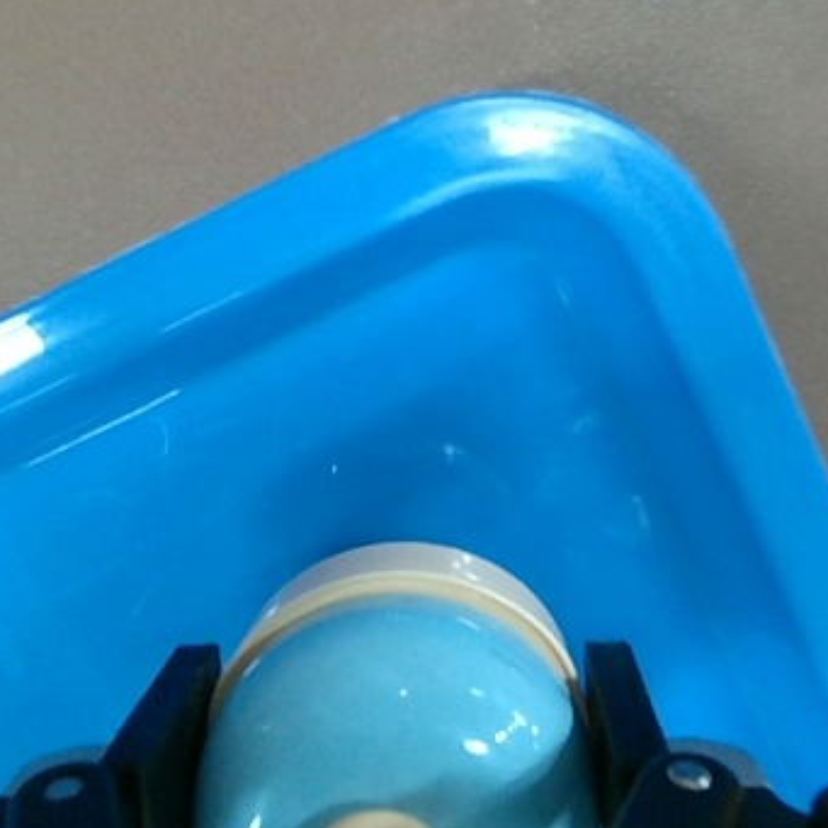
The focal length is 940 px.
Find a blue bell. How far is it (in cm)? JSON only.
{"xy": [399, 729], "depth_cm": 12.1}
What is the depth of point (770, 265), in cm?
17.9
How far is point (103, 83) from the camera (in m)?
0.17
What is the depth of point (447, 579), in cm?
14.5
